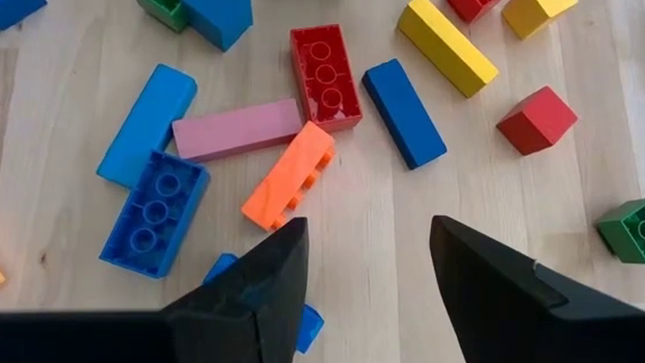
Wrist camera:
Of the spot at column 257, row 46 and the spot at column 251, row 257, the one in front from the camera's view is the spot at column 251, row 257.
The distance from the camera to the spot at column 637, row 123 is 0.278 m.
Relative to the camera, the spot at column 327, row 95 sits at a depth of 0.231 m.
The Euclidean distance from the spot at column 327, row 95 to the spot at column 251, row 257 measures 0.168 m.
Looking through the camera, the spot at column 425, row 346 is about 0.228 m away.
